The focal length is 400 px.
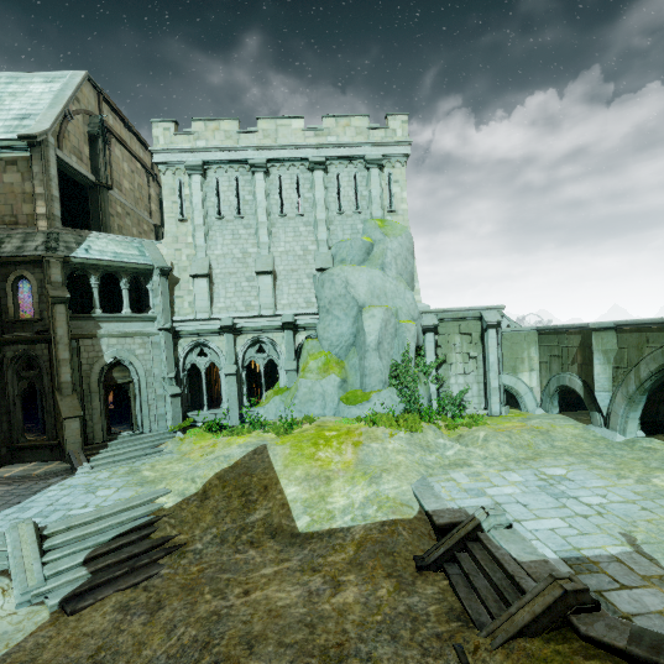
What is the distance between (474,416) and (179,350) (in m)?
16.3

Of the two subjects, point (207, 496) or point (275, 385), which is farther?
point (275, 385)

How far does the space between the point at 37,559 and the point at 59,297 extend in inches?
445

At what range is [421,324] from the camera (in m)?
21.2

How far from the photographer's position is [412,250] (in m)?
21.9

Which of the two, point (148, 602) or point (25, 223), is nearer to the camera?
point (148, 602)

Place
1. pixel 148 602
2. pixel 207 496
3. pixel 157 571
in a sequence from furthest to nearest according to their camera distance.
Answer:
pixel 207 496, pixel 157 571, pixel 148 602

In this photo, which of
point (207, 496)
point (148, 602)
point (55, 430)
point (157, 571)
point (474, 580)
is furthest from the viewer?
point (55, 430)

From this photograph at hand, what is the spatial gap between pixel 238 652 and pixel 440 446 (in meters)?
10.8

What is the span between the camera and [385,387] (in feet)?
62.9

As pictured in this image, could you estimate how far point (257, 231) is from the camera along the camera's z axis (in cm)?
2210

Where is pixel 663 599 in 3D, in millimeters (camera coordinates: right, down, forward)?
(5835, 4709, 6615)

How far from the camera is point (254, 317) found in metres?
21.3

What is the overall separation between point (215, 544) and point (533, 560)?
835 centimetres

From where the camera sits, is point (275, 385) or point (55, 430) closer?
point (55, 430)

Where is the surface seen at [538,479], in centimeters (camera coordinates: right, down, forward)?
(672, 480, 1251)

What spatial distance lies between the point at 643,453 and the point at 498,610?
36.5 ft

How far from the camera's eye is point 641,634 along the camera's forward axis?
582cm

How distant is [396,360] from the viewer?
19296mm

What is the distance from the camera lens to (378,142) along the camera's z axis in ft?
73.2

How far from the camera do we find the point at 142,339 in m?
20.4

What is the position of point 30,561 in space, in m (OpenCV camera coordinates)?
(-7.59, 5.81, 9.74)

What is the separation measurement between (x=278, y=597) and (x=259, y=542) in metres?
2.65
